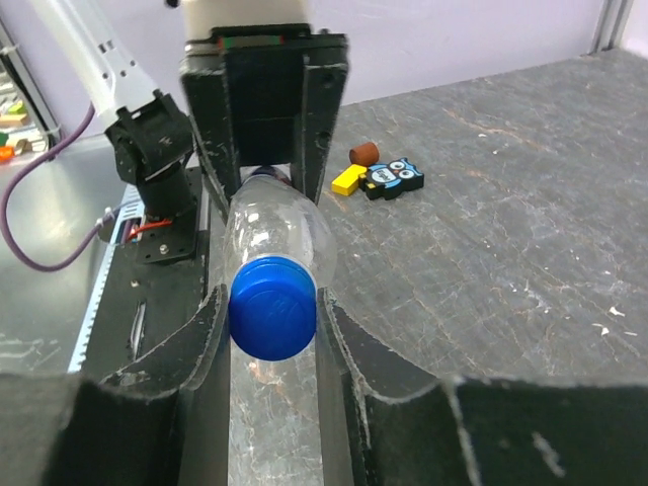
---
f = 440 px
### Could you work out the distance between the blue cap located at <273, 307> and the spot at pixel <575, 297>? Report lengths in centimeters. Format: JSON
{"estimate_cm": 35.4}

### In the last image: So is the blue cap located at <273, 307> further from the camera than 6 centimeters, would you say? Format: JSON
{"estimate": true}

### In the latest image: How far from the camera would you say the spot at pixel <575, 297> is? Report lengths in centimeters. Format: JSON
{"estimate_cm": 40.0}

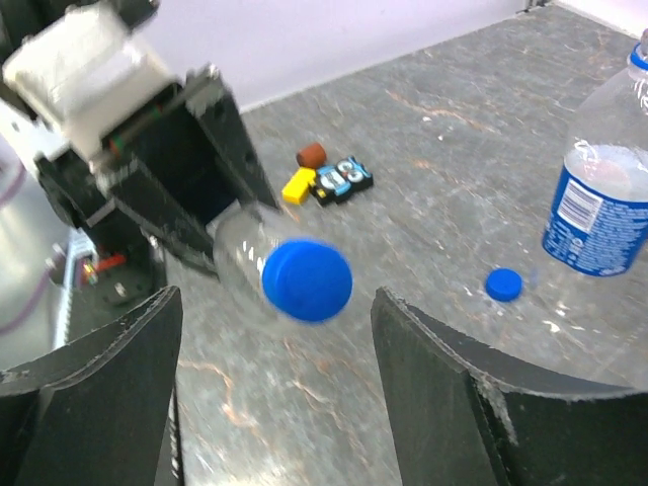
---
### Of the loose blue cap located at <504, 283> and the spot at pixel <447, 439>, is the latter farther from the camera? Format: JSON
{"estimate": false}

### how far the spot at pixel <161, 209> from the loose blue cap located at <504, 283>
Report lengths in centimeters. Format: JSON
{"estimate_cm": 31.6}

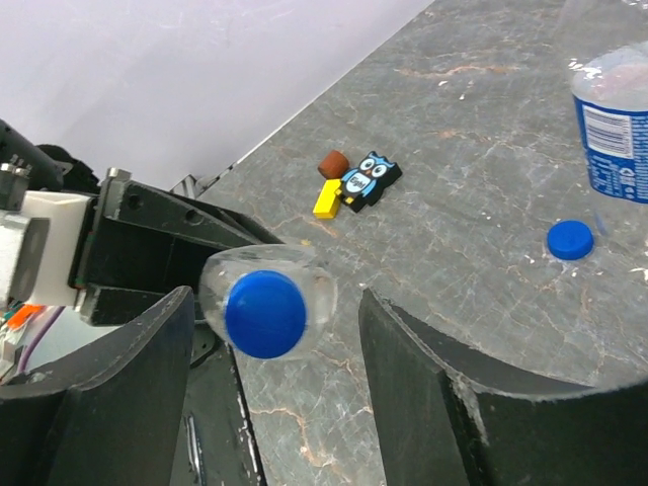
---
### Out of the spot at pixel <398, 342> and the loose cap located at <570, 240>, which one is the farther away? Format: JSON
{"estimate": "loose cap located at <570, 240>"}

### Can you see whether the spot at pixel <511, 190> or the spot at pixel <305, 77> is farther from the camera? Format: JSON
{"estimate": "spot at pixel <305, 77>"}

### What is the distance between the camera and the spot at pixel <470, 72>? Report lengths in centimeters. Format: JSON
{"estimate_cm": 54.2}

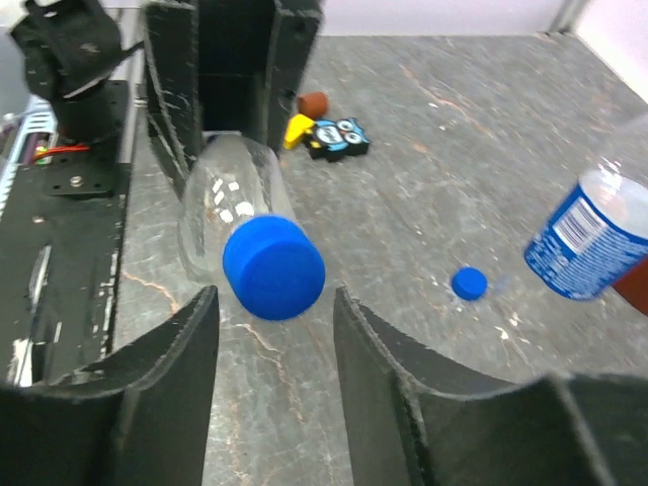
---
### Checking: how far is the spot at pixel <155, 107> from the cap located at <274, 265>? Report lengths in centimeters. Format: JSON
{"estimate_cm": 13.7}

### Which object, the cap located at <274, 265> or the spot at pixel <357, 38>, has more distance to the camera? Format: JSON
{"estimate": "spot at pixel <357, 38>"}

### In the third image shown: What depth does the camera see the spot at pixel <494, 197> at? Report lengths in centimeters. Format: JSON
{"estimate_cm": 42.1}

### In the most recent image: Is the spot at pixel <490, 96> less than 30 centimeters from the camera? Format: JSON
{"estimate": false}

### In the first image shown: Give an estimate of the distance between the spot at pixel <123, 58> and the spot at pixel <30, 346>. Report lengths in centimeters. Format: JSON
{"estimate_cm": 31.1}

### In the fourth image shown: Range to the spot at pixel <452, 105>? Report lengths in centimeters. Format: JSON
{"estimate_cm": 60.2}

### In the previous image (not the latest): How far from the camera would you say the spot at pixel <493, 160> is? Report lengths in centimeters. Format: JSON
{"estimate_cm": 44.7}

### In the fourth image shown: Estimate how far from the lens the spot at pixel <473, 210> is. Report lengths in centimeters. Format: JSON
{"estimate_cm": 48.5}

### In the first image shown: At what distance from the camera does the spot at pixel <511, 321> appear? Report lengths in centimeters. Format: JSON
{"estimate_cm": 38.8}

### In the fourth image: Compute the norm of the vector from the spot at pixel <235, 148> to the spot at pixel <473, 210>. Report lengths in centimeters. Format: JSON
{"estimate_cm": 35.6}

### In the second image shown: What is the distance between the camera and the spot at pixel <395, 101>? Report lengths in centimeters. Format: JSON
{"estimate_cm": 65.0}

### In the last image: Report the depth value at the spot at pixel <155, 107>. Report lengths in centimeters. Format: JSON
{"estimate_cm": 21.9}

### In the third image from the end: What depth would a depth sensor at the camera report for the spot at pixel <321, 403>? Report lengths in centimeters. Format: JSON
{"estimate_cm": 37.0}

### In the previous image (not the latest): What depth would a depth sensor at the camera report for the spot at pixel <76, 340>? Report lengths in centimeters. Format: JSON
{"estimate_cm": 66.6}

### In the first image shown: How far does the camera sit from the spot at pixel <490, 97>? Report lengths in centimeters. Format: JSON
{"estimate_cm": 70.6}

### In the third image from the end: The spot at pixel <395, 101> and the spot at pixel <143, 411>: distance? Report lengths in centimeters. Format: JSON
{"estimate_cm": 62.0}

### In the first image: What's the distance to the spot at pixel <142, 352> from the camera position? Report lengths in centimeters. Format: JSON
{"estimate_cm": 39.7}

